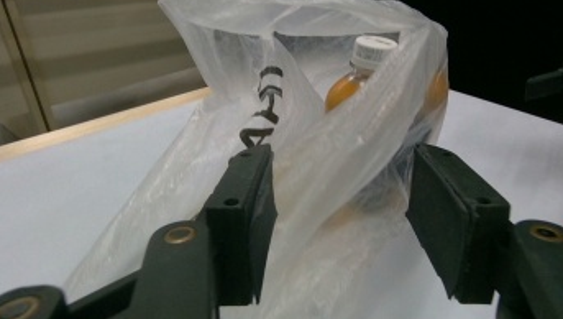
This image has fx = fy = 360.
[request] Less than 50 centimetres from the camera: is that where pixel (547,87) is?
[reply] yes
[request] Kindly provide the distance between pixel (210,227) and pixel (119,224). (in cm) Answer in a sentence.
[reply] My estimate is 27.4 centimetres.
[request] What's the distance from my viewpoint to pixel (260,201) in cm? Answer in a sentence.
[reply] The camera is 8.7 centimetres from pixel (260,201).
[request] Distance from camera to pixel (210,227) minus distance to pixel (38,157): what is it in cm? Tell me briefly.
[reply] Estimated -32.6 centimetres.
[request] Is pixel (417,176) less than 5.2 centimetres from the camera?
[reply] no
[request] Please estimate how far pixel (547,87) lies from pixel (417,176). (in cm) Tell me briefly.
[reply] Around 38.0 centimetres, point to point.
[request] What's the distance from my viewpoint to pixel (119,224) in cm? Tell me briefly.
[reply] 31.7 centimetres, roughly.
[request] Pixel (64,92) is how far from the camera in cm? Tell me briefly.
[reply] Around 145.8 centimetres.
